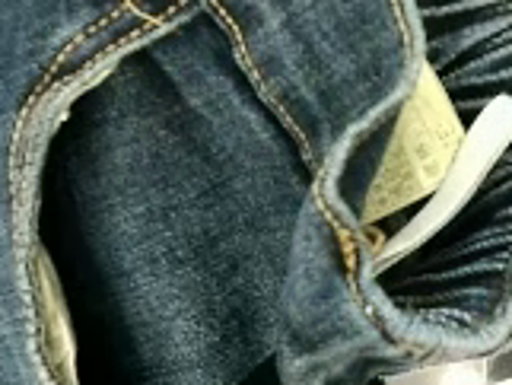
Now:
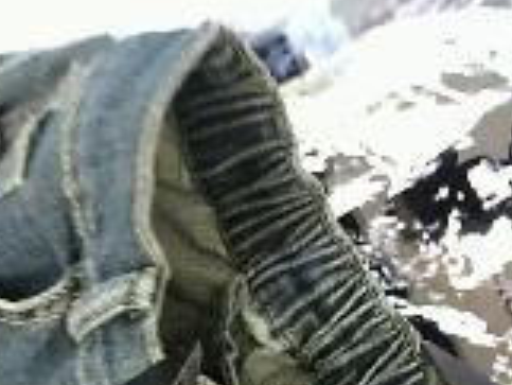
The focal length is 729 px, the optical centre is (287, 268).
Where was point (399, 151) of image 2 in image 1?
out of view
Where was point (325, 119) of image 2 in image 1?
out of view
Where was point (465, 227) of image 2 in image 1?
out of view
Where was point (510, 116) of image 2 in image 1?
out of view
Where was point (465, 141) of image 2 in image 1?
out of view
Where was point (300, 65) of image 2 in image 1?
out of view
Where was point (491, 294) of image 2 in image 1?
out of view
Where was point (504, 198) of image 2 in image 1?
out of view
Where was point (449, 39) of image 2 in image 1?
out of view
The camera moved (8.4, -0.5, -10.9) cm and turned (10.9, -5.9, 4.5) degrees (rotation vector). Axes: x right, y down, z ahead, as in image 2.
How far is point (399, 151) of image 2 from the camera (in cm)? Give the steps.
Same point in image 1: out of view, so can't triangulate
Depth ≈ 27.4 cm
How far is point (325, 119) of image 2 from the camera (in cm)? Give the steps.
Same point in image 1: out of view, so can't triangulate
Depth ≈ 27.8 cm
